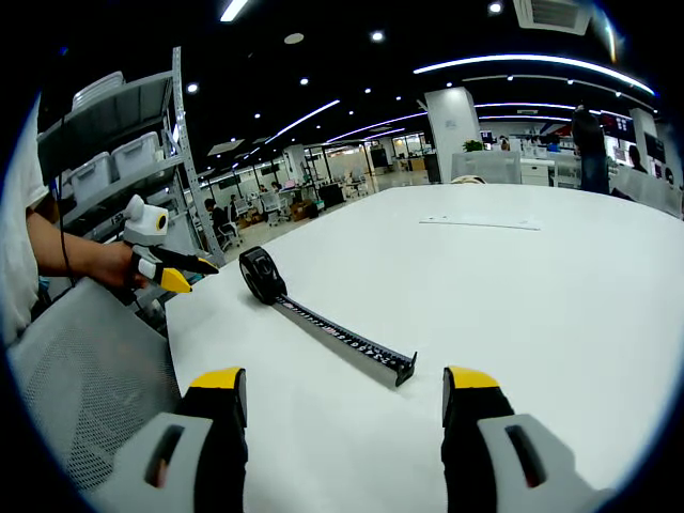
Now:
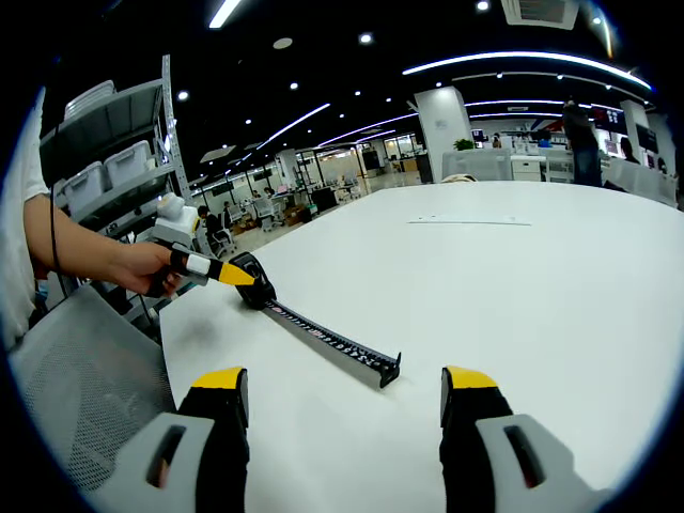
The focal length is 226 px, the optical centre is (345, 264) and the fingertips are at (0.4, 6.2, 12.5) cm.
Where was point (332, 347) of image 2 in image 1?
[347, 345]
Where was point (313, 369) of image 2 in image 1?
[327, 366]
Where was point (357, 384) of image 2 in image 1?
[372, 382]
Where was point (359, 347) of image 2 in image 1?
[374, 346]
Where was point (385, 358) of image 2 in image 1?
[400, 357]
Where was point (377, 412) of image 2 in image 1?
[390, 410]
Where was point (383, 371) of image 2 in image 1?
[399, 370]
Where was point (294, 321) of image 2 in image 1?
[306, 317]
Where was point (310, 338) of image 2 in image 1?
[323, 335]
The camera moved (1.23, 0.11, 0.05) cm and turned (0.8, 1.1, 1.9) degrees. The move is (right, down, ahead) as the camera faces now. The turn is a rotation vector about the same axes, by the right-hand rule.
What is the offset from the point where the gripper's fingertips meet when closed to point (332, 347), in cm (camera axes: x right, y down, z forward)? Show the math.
In image 1: (347, 345)
Lens distortion: small
With the camera's turn undone = (347, 345) rotated by (-0.8, -1.1, -1.9) degrees = (345, 349)
Parallax in x = 345 - 332 = 13 px
Pixels from centre = 345 - 345 = 0 px
Depth = (focal length * move right - pixels from centre * move ahead) / parallax = (226 * 1.23 - 0 * 0.05) / 13 = (277.98 - 0) / 13 = 277.98 / 13 = 21.4 cm
Right of the camera ≈ -1.2 cm
Down from the camera ≈ 8.3 cm
Offset = (right, down, depth) - fingertips = (-1.2, 8.3, 21.4) - (0.4, 6.2, 12.5) = (-1.6, 2.1, 8.9) cm
Between the fingers? no
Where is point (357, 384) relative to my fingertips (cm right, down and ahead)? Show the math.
In image 1: (372, 382)
Lens distortion: too large to triangulate
Estimated depth ≈ 17.3 cm
Right of the camera ≈ 1.0 cm
Down from the camera ≈ 10.2 cm
Offset = (right, down, depth) - fingertips = (1.0, 10.2, 17.3) - (0.4, 6.2, 12.5) = (0.6, 4.0, 4.8) cm
Between the fingers? no
